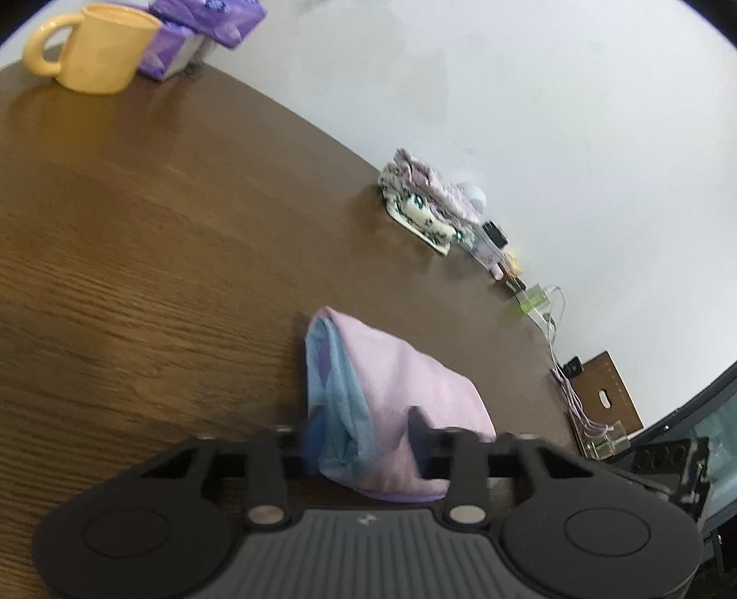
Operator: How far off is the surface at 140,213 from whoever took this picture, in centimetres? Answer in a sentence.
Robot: The range from the camera to the surface at 140,213 is 17.2 cm.
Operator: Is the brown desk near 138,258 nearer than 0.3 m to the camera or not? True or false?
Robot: True
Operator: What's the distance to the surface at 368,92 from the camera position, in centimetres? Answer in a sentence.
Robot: The estimated depth of the surface at 368,92 from the camera is 53.7 cm.
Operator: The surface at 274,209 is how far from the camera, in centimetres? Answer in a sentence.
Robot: The surface at 274,209 has a depth from the camera of 28.8 cm.
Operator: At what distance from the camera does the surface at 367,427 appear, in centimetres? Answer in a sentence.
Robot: The surface at 367,427 appears at a camera distance of 14.5 cm.
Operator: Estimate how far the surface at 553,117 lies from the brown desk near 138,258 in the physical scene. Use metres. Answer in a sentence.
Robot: The estimated distance from the surface at 553,117 to the brown desk near 138,258 is 0.870 m.
